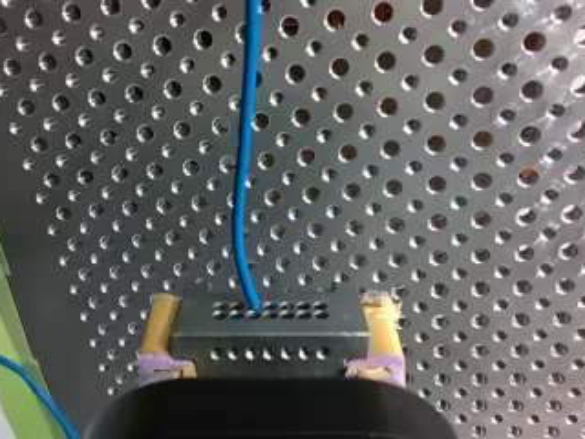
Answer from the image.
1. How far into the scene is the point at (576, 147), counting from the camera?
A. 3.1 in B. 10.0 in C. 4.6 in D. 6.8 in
B
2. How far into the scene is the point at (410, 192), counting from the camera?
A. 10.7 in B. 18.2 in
A
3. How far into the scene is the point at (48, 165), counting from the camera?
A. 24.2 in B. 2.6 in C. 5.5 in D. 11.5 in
D
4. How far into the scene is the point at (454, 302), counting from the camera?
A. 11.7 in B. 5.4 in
A
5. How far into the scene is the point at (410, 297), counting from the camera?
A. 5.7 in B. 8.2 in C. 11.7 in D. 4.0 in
C
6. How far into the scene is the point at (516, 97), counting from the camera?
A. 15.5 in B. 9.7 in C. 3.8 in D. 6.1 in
B
